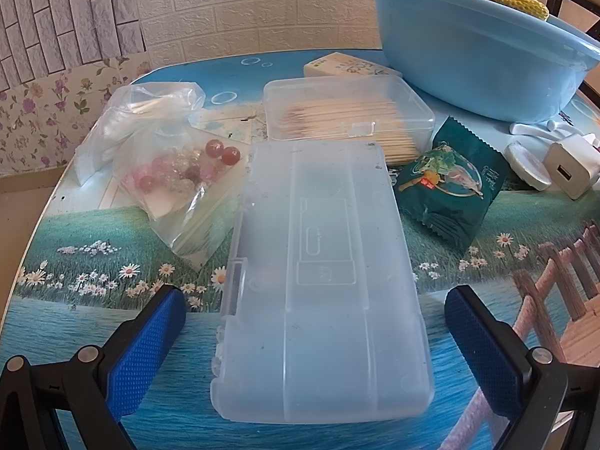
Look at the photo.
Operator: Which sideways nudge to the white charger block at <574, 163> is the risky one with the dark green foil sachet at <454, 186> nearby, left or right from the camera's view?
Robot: left
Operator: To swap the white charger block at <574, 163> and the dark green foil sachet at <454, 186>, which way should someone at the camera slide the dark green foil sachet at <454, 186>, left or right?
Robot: right
